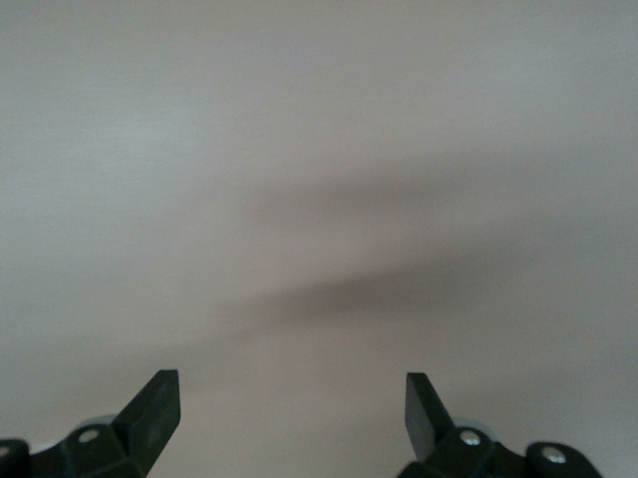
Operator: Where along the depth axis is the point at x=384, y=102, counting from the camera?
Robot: Approx. 25.6 centimetres
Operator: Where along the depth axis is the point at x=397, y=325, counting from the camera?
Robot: Approx. 28.8 centimetres
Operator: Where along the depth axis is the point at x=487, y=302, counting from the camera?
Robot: Approx. 28.9 centimetres
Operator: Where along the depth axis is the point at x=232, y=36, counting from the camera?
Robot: Approx. 24.2 centimetres
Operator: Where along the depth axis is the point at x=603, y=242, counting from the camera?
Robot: Approx. 28.5 centimetres
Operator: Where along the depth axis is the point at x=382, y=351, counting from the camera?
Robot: Approx. 29.1 centimetres
